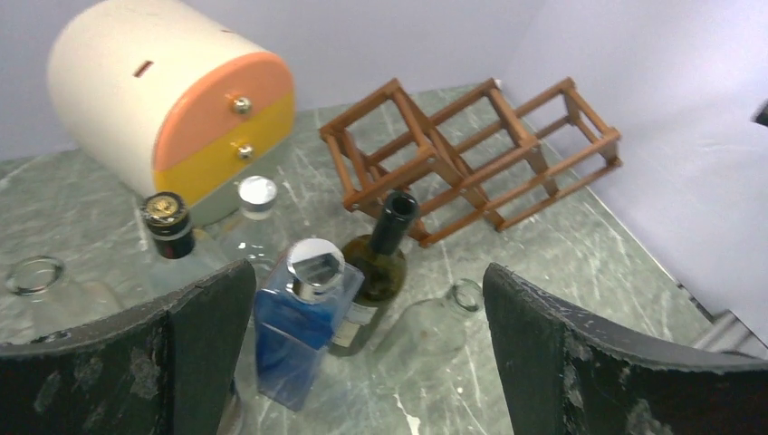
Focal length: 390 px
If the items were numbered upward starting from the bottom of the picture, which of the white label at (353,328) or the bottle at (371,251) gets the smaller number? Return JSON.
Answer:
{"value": "the white label"}
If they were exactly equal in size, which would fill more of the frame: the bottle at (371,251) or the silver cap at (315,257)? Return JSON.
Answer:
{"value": "the silver cap"}
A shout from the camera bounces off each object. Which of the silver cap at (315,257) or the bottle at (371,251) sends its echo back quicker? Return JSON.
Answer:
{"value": "the silver cap"}
